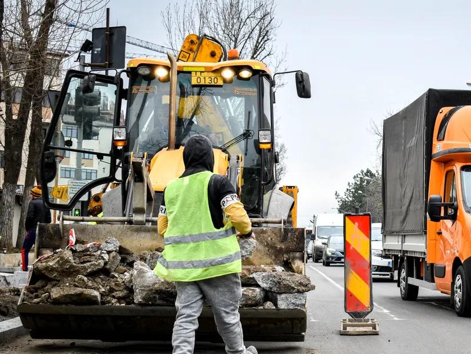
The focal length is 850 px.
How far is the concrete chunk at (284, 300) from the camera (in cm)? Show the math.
Edges: (268, 300), (306, 300)
Actual size ≈ 35.2 cm
Apparent size = 306 − 268 = 38 px
Depth = focal length × actual size / apparent size = 850 × 35.2 / 38 = 787.4 cm
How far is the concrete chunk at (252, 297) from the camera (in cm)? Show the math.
Edges: (241, 297), (264, 297)
Actual size ≈ 21.7 cm
Apparent size = 264 − 241 = 23 px
Depth = focal length × actual size / apparent size = 850 × 21.7 / 23 = 802.0 cm
